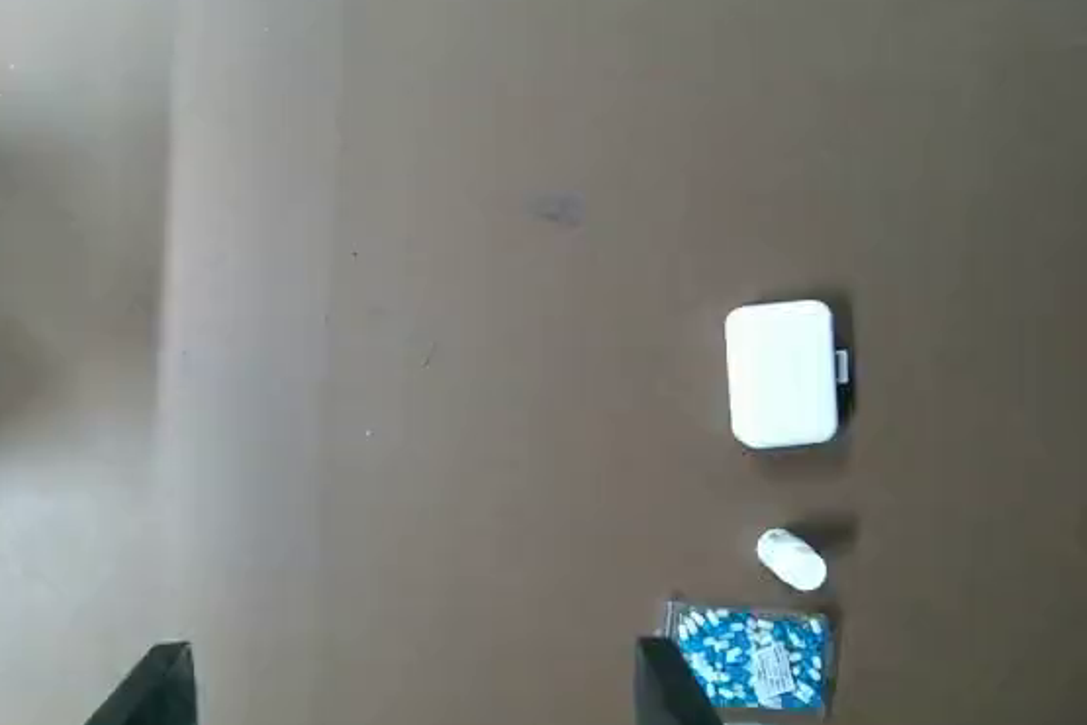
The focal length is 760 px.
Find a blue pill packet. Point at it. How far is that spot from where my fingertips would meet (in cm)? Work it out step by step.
Where the fingertips would meet: at (421, 647), depth ≈ 15.6 cm
Blue pill packet: at (755, 657), depth ≈ 61.4 cm
Ahead = object depth − fingertip depth = 61.4 − 15.6 = 45.8 cm
Right of the fingertips ≈ 24.6 cm
Down from the fingertips ≈ 17.0 cm
Distance = √(ahead² + right² + down²) = √(45.8² + 24.6² + 17.0²) = 54.7 cm
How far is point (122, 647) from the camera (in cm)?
62.6
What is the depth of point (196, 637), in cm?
62.4
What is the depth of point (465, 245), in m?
0.591
